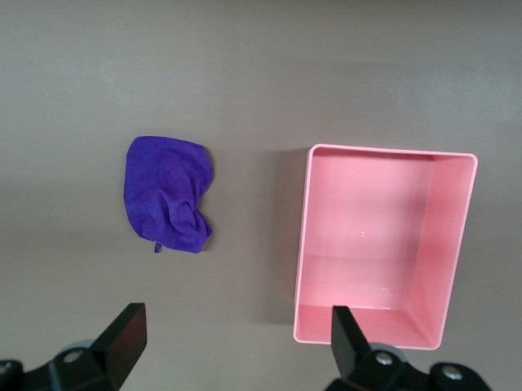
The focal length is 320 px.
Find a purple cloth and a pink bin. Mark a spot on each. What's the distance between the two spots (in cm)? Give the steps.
Purple cloth: at (169, 170), depth ≈ 54.2 cm
Pink bin: at (385, 211), depth ≈ 56.5 cm
Offset across the image ≈ 38.7 cm
Depth offset = 56.5 − 54.2 = 2.3 cm
Distance = √(offset across the image² + depth offset²) = √(38.7² + 2.3²) = 38.8 cm
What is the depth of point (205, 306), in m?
0.615
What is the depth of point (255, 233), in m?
0.581
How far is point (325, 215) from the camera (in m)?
0.568
